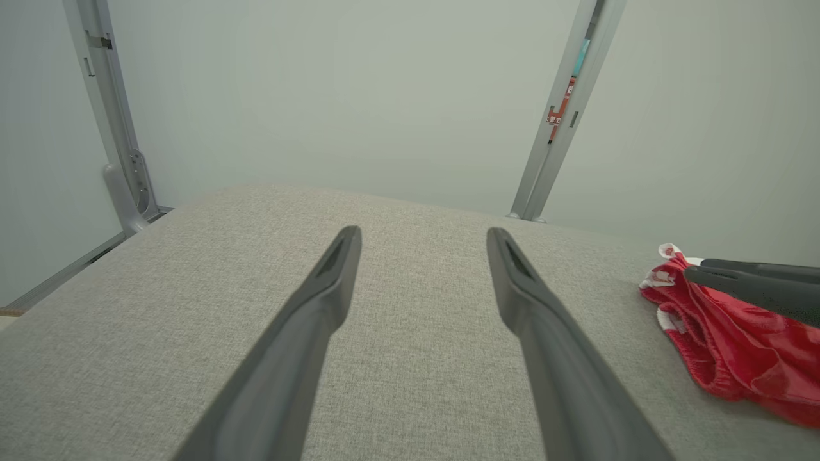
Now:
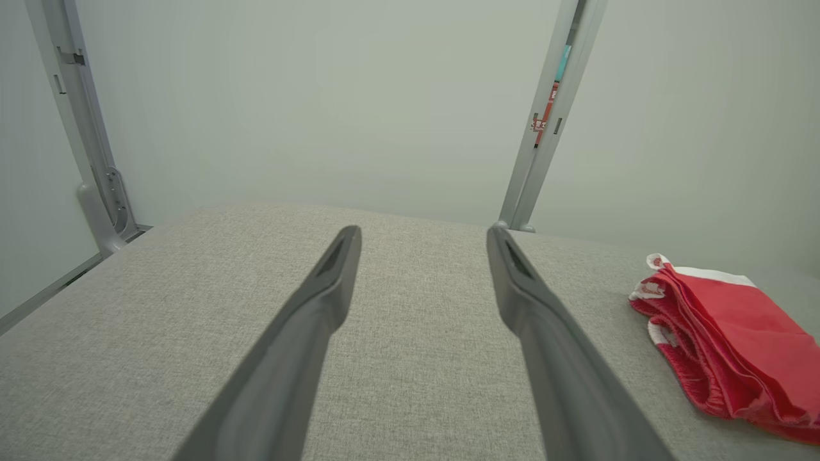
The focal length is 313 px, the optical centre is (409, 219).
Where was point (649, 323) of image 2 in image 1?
[659, 309]
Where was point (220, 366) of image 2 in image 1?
[251, 330]
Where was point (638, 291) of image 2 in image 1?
[649, 279]
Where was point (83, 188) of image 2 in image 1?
[109, 169]
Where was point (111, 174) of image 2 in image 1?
[135, 156]
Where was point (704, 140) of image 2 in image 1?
[721, 138]
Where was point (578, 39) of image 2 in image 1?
[597, 34]
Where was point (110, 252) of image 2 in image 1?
[133, 231]
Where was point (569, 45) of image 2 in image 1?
[587, 39]
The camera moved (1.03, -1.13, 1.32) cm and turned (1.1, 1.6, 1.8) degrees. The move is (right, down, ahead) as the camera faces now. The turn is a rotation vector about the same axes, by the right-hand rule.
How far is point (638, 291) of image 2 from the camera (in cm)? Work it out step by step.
In image 1: (649, 279)
Lens distortion: small
Without the rotation = (649, 279) rotated by (-1.1, -1.6, -1.8) degrees = (638, 277)
Shift in y = 277 - 291 = -14 px
Pixels from centre = 277 - 219 = 58 px
Depth = (focal length * move down - pixels from centre * move ahead) / shift = (313 * (-1.13) - 58 * 1.32) / (-14) = (-353.69 - 76.56) / (-14) = -430.25 / (-14) = 30.7 cm
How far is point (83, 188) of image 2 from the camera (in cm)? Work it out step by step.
In image 1: (109, 169)
Lens distortion: too large to triangulate
Estimated depth ≈ 63.9 cm
